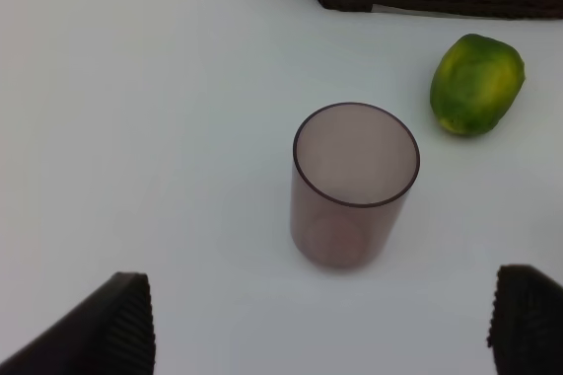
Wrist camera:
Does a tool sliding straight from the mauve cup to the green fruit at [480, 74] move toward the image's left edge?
No.

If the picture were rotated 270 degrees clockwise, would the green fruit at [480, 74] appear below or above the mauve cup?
Above.

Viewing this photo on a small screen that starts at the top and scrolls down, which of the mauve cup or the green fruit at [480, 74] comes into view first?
The green fruit.

